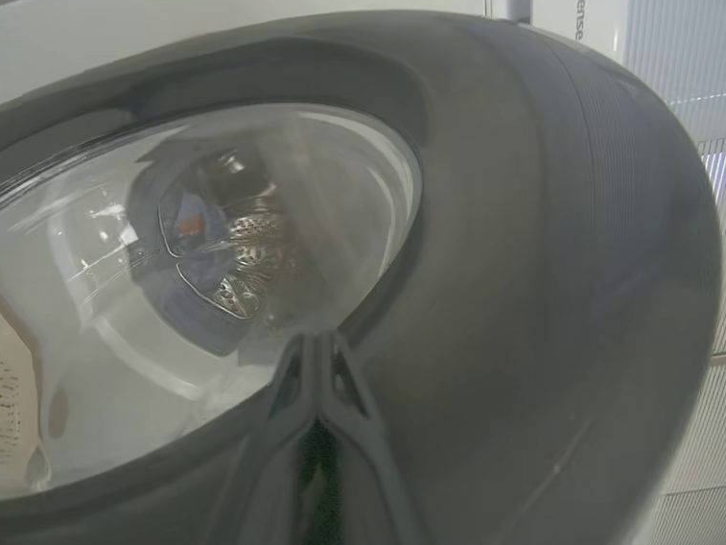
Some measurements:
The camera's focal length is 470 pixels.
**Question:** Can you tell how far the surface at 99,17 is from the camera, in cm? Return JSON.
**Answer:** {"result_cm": 34.7}

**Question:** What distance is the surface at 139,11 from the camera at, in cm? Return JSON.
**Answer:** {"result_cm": 35.0}

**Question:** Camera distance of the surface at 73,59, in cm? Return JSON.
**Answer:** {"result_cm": 35.7}

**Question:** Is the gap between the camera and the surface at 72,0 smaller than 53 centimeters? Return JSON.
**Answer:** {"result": true}

